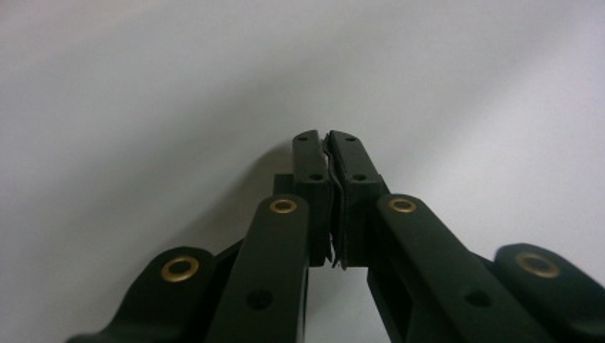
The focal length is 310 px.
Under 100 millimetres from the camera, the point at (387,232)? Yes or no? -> Yes.
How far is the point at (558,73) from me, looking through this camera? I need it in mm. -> 148 millimetres.
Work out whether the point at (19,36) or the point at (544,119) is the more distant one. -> The point at (544,119).
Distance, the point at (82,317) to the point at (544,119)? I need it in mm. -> 193 millimetres.
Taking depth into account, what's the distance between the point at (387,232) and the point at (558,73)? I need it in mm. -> 143 millimetres.
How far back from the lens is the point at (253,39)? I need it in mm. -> 128 millimetres.
